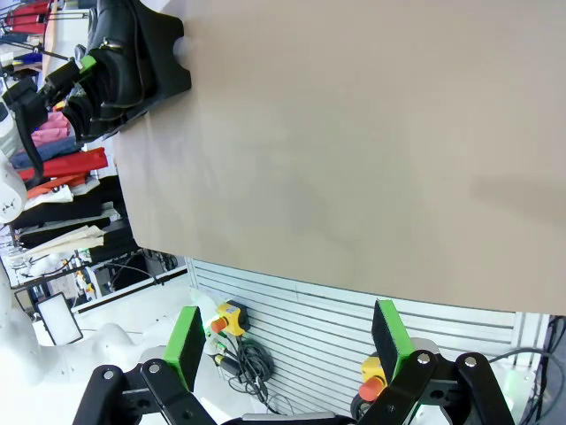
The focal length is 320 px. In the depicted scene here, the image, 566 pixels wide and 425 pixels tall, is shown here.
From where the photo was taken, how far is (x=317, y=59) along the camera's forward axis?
38.0cm

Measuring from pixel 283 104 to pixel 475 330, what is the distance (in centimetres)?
47.7

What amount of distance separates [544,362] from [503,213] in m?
0.33

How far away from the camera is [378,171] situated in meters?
0.37

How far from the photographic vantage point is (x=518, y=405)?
384 mm

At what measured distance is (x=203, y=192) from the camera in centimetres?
63.5

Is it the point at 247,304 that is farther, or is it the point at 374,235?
the point at 247,304

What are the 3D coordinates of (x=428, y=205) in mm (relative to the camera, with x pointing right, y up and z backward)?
(161, 14, -337)

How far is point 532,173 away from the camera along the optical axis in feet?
0.81

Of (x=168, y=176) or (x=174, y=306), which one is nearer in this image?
(x=168, y=176)

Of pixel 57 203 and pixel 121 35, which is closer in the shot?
pixel 121 35

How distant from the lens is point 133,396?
9.0 cm

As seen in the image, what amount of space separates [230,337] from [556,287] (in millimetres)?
893

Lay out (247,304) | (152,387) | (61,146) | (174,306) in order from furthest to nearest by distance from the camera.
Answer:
(61,146), (174,306), (247,304), (152,387)

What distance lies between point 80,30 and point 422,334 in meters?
3.63

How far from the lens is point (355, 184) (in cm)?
39.6

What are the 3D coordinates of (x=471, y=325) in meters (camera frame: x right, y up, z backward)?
(0.313, -0.179, -0.456)

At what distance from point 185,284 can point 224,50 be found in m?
1.03

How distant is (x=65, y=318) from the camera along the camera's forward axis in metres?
0.94

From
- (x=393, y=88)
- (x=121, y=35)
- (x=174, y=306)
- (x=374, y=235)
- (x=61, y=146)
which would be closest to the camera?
(x=393, y=88)

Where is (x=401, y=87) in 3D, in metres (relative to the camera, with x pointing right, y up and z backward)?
(0.128, 0.145, -0.319)

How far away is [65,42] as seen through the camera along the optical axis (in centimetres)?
232.5

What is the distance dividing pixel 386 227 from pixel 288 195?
160 millimetres
